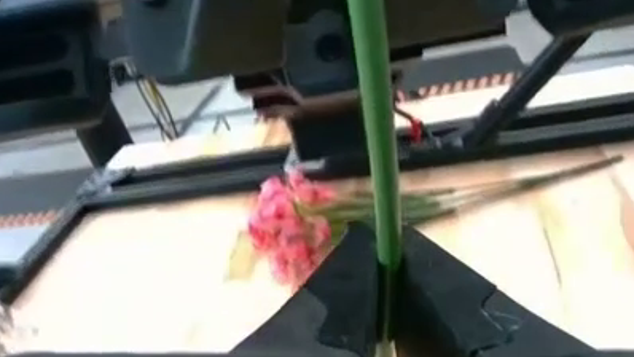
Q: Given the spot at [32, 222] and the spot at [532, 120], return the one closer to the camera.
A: spot at [532, 120]
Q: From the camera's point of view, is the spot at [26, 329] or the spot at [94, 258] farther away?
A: spot at [94, 258]
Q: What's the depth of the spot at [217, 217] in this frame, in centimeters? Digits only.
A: 60.5
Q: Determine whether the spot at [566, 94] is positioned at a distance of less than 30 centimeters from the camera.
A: no
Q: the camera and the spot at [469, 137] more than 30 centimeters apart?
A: yes
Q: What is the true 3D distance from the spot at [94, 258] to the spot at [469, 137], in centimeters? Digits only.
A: 44.1
